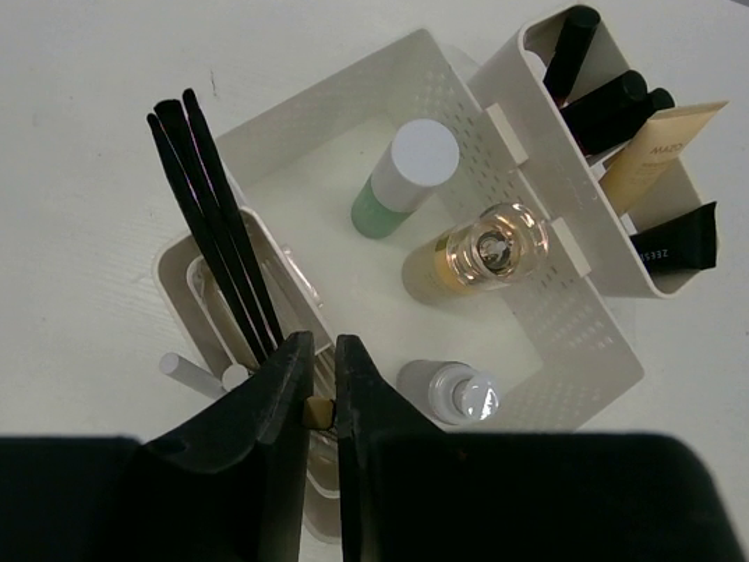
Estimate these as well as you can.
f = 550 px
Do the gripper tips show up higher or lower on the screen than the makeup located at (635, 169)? The gripper tips are lower in the 2D image.
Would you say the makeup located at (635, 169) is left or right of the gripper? Right, no doubt.
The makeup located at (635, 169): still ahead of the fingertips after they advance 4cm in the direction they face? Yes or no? yes
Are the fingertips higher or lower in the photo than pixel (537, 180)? The fingertips are lower in the photo.
